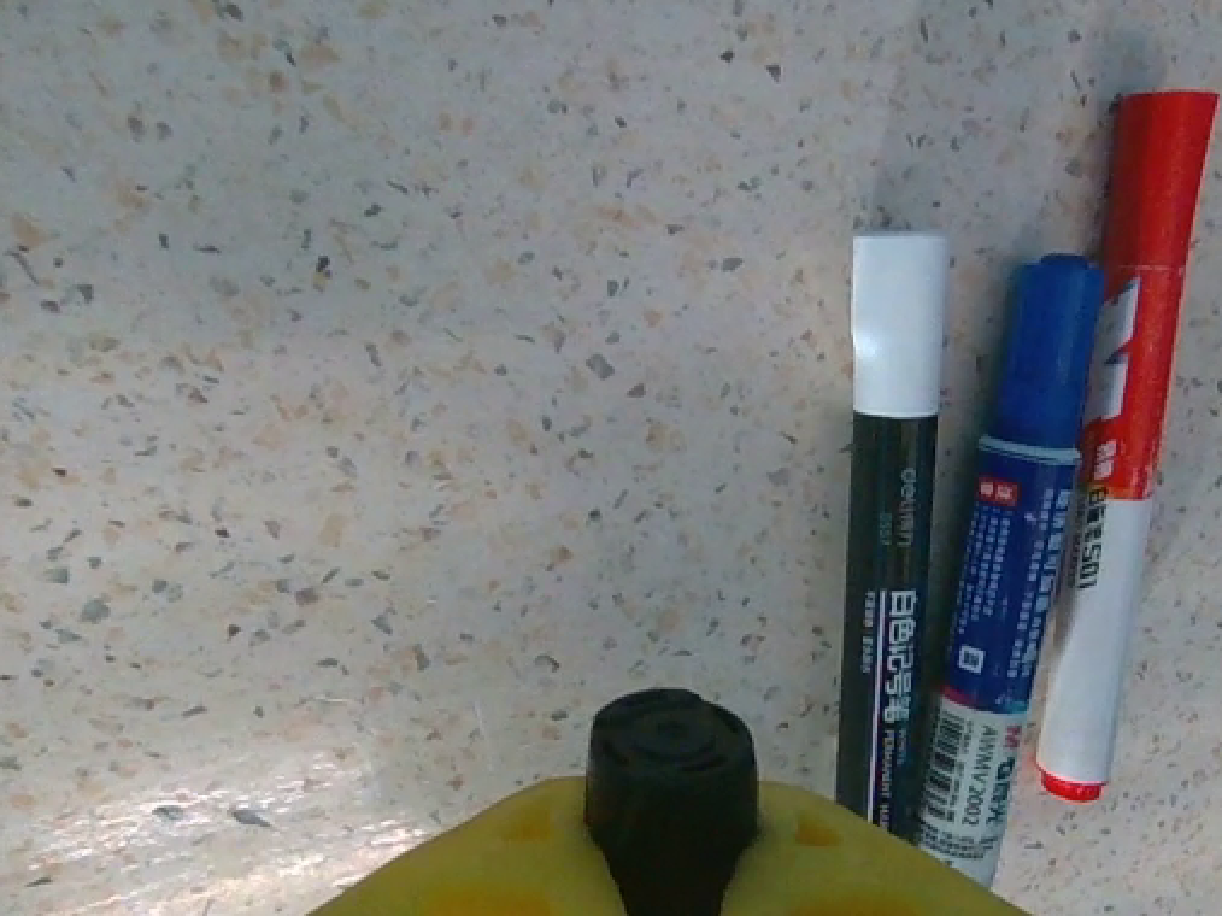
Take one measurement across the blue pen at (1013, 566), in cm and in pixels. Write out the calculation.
True size ≈ 1.7 cm
Opposite edges: (963, 558), (1055, 574)
Apparent size = √((1055 − 963)² + (574 − 558)²) = 93 px
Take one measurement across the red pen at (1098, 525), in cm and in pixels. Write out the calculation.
True size ≈ 14.3 cm
Opposite edges: (1054, 796), (1169, 92)
Apparent size = √((1169 − 1054)² + (796 − 92)²) = 713 px
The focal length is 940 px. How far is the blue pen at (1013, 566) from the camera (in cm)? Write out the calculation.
Depth = focal length × true size / apparent size = 940 × 1.7 / 93 = 17.2 cm
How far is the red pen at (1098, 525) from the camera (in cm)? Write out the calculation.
Depth = focal length × true size / apparent size = 940 × 14.3 / 713 = 18.9 cm
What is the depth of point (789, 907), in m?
0.069
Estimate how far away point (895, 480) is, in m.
0.163
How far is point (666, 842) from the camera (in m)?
0.077
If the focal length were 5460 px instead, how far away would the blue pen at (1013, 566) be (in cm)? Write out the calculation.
Depth = focal length × true size / apparent size = 5460 × 1.7 / 93 = 99.8 cm
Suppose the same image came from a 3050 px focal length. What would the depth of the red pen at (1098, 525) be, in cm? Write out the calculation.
Depth = focal length × true size / apparent size = 3050 × 14.3 / 713 = 61.2 cm
